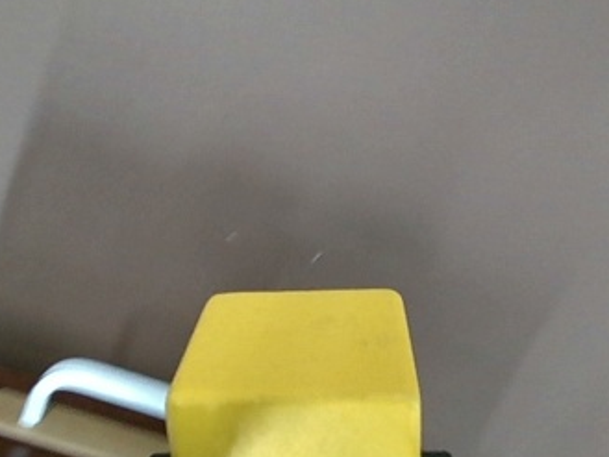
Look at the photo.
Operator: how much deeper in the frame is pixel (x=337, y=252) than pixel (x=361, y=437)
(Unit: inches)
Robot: 12.5 inches.
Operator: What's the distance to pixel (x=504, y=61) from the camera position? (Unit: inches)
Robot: 16.5 inches.
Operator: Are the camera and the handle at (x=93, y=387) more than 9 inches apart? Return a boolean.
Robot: True
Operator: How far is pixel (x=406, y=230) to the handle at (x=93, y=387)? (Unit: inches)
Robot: 8.6 inches.
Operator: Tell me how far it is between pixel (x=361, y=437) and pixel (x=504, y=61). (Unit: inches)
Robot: 13.1 inches.
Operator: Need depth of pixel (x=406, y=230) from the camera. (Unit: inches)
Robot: 17.8 inches.
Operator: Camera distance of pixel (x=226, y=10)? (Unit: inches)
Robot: 16.0 inches.
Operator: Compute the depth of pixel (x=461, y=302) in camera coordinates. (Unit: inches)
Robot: 18.6 inches.
